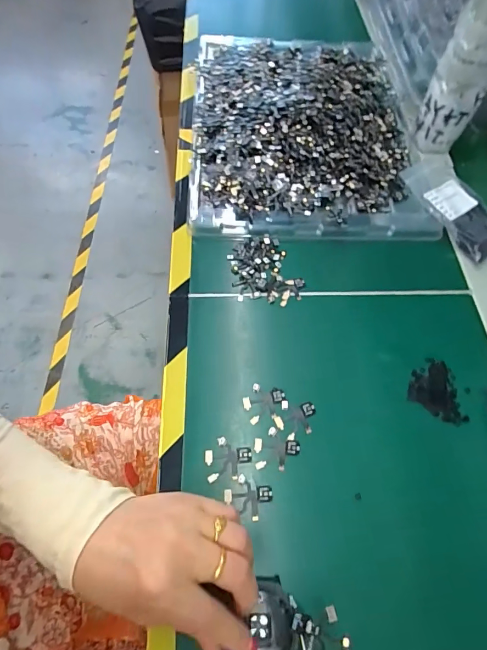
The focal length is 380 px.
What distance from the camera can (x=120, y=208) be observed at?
1520 millimetres

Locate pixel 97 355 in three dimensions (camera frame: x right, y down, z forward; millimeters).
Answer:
(-434, 91, 1130)

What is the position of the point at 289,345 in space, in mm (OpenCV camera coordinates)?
(42, 19, 340)

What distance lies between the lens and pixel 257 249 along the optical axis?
38.7cm

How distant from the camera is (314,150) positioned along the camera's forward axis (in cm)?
43.6

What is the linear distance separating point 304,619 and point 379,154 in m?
0.461

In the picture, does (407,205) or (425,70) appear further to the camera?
(425,70)

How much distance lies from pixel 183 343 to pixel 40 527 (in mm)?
165

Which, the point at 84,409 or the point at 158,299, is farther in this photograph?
the point at 158,299

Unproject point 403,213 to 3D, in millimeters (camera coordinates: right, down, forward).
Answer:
(178, -123, 414)

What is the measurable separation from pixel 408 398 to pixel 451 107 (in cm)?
34.6

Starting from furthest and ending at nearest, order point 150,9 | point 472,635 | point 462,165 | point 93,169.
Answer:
1. point 93,169
2. point 150,9
3. point 462,165
4. point 472,635

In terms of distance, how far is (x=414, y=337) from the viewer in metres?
0.348

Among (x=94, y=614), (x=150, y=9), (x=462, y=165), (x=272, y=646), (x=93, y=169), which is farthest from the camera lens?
(x=93, y=169)

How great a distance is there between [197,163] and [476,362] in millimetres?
355

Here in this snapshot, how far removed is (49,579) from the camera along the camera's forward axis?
32.4 cm

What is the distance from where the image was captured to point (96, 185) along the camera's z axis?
153.2 centimetres

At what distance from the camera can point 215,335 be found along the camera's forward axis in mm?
340

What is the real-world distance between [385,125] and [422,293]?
0.242 m

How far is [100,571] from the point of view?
21.7 centimetres

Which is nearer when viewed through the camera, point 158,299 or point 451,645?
point 451,645

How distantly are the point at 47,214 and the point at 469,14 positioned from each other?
1.521 metres

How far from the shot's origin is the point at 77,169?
155.4 cm
